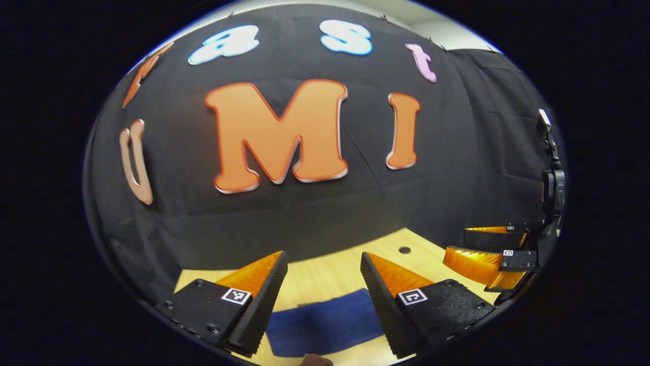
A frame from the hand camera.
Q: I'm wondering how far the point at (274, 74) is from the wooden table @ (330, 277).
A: about 705 mm
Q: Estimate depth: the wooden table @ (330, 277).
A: about 498 mm
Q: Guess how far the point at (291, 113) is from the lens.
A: about 329 mm
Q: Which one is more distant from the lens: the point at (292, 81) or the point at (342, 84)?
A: the point at (342, 84)
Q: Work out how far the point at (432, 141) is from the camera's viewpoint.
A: about 591 mm
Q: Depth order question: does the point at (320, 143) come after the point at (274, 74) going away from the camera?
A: yes
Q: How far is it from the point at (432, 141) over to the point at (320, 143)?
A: about 549 mm
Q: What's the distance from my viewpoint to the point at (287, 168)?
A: about 383 mm
